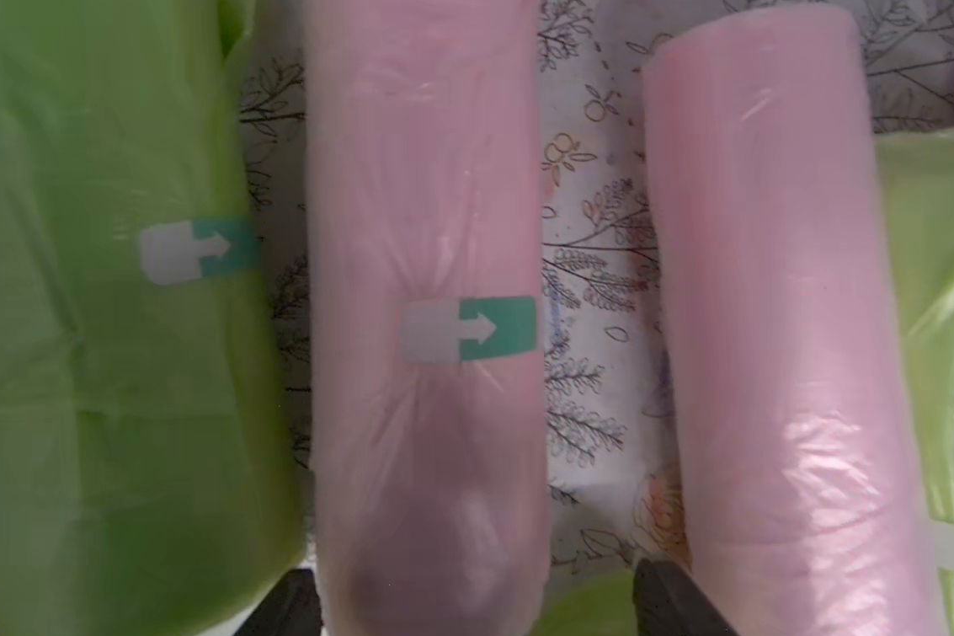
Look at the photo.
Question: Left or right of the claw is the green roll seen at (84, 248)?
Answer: Left

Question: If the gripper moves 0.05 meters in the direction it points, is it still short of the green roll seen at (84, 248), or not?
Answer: Nope

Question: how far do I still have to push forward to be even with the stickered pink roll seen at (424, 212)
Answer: 3.1 centimeters

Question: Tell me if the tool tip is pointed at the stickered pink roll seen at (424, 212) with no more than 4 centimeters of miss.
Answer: Nope

